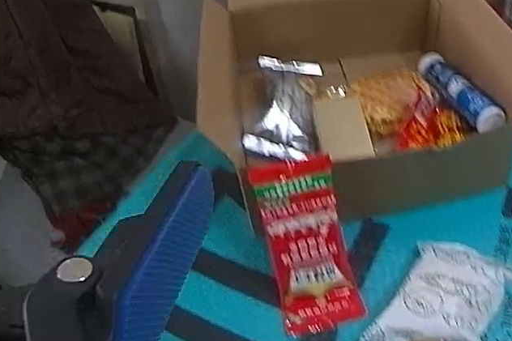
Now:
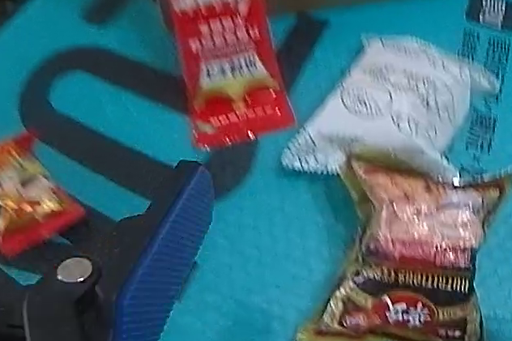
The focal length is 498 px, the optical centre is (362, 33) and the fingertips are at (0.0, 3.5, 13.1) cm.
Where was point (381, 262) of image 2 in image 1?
out of view
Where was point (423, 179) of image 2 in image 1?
out of view
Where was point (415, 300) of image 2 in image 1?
out of view
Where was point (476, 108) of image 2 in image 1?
[510, 294]
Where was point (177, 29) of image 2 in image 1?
[270, 244]
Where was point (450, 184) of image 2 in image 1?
out of view
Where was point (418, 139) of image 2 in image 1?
[463, 331]
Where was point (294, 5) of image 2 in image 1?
[361, 214]
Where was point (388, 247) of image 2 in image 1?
out of view
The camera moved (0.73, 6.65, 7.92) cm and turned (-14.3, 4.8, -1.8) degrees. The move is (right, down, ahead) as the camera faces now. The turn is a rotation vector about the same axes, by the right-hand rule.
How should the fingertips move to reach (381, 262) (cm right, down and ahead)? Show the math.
Match in image 1: out of view, so can't triangulate
Depth by eye ≈ 19.6 cm
Right of the camera ≈ 0.8 cm
Down from the camera ≈ 9.8 cm
Offset = (right, down, depth) - fingertips = (0.8, 9.8, 19.6) - (0.0, 3.5, 13.1) = (0.8, 6.3, 6.5) cm
Between the fingers? no
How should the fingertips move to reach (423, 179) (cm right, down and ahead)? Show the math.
Match in image 1: out of view, so can't triangulate
Depth by eye ≈ 21.6 cm
Right of the camera ≈ 2.7 cm
Down from the camera ≈ 6.6 cm
Offset = (right, down, depth) - fingertips = (2.7, 6.6, 21.6) - (0.0, 3.5, 13.1) = (2.7, 3.1, 8.5) cm
Between the fingers? no
